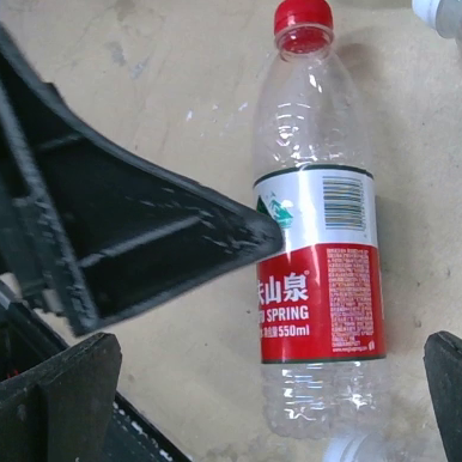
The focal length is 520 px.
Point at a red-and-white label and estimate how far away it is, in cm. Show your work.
Pixel: (321, 298)
Edge pixels: (314, 166), (324, 361)
Span in the image = √((324 − 314)² + (361 − 166)²) = 195 px
True span ≈ 8.9 cm
Depth = focal length × true span / span in the image = 520 × 8.9 / 195 = 23.7 cm
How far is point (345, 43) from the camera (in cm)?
30.3
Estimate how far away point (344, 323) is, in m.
0.233
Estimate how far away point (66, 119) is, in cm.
16.4
